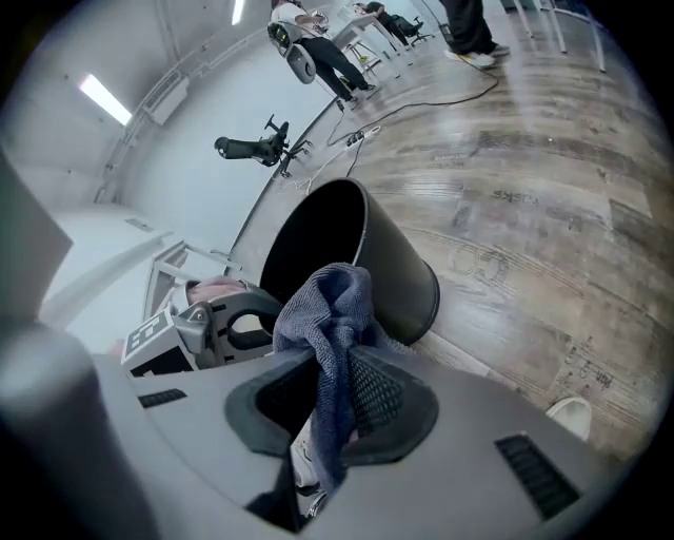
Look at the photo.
Q: What's the camera depth reading for the point at 218,225?
A: ~273 cm.
Q: What's the depth to the point at 332,150?
A: ~109 cm.
Q: For the log: distance between the point at 264,169 and the point at 282,319?
A: ~364 cm.
Q: Give the depth of the point at 215,383 relative to the camera.
A: ~5 cm.
Q: Is the point at 245,218 at less than 100 cm from the camera?
A: No.
